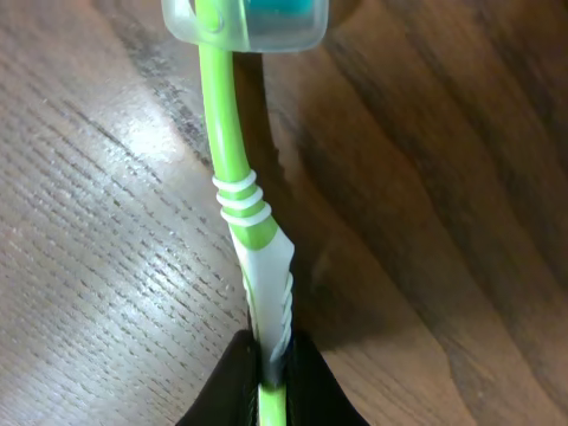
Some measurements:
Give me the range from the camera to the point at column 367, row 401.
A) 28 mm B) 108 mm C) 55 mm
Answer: B) 108 mm
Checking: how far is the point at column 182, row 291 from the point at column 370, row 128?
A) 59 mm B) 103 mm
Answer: A) 59 mm
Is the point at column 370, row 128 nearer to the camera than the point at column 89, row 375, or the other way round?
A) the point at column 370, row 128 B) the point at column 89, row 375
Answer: A) the point at column 370, row 128
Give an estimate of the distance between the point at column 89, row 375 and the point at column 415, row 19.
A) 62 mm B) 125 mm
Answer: B) 125 mm
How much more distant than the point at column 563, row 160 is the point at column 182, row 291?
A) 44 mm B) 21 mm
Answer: B) 21 mm
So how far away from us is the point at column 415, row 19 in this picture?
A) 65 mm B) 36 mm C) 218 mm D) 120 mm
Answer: A) 65 mm
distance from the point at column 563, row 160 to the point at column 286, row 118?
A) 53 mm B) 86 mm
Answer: A) 53 mm
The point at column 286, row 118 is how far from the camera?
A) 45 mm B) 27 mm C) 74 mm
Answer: C) 74 mm
